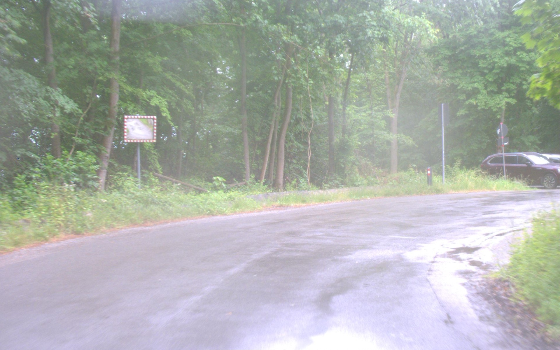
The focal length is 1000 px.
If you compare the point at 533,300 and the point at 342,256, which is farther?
the point at 342,256

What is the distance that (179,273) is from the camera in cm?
1254

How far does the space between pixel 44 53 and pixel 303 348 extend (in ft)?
107

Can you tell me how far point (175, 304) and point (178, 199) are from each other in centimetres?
1446

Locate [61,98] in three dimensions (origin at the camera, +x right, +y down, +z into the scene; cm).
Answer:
(-702, -236, 3237)

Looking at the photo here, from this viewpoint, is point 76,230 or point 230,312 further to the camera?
point 76,230

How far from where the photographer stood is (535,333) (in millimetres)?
8635

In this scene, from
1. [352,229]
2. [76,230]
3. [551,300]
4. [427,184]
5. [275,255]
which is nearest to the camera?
[551,300]

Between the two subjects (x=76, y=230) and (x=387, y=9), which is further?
(x=387, y=9)

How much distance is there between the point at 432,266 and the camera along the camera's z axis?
14.5m

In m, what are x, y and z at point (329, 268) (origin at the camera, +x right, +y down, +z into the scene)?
(0.71, 1.34, 13.83)

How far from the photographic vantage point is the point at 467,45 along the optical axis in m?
63.5

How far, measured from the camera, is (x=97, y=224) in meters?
18.8

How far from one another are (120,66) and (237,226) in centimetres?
1358

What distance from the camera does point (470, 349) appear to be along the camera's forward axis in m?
8.07

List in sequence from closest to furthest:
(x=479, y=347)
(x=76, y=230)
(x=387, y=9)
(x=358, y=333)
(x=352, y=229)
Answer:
1. (x=479, y=347)
2. (x=358, y=333)
3. (x=76, y=230)
4. (x=352, y=229)
5. (x=387, y=9)

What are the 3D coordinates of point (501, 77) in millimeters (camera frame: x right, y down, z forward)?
(13519, -5673, 60427)

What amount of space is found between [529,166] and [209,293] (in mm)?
38643

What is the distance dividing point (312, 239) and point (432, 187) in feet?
62.8

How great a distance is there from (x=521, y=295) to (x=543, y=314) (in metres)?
1.11

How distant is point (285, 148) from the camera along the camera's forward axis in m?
42.0

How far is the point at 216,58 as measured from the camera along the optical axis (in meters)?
42.4

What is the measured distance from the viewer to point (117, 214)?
2013 centimetres
